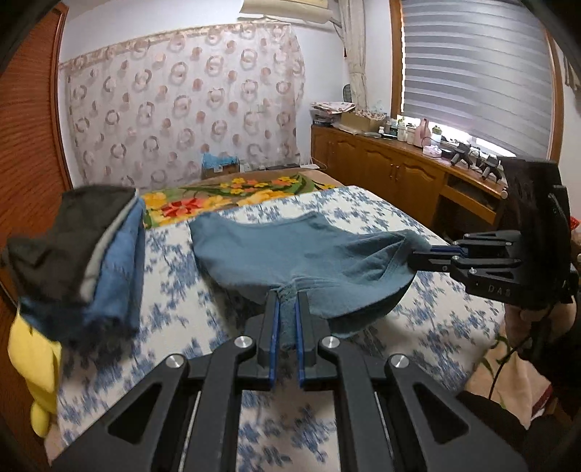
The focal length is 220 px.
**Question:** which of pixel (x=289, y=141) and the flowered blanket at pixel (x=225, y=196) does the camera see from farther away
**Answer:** pixel (x=289, y=141)

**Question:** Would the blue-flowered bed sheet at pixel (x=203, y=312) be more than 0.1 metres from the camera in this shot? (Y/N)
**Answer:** Y

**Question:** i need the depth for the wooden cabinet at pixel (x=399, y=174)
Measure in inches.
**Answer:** 54 inches

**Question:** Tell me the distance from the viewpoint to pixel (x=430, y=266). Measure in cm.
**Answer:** 17 centimetres

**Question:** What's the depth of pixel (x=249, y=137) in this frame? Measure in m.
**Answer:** 1.95 metres

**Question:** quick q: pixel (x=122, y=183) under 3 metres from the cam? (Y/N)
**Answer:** Y

